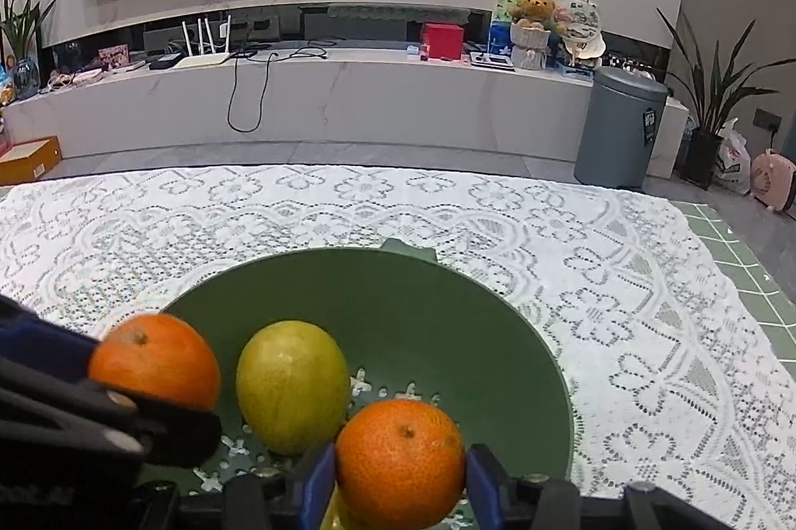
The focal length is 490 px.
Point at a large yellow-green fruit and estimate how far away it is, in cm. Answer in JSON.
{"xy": [291, 372], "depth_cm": 22.6}
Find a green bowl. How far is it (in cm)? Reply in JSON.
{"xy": [415, 327], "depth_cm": 26.5}
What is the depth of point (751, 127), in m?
1.66
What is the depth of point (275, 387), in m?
0.22
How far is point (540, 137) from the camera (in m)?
1.57
